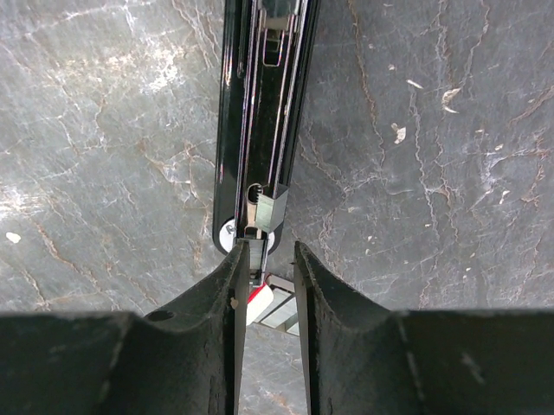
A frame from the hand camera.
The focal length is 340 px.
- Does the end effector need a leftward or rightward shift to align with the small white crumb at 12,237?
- Left
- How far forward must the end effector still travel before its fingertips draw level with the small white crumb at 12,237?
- About 2.2cm
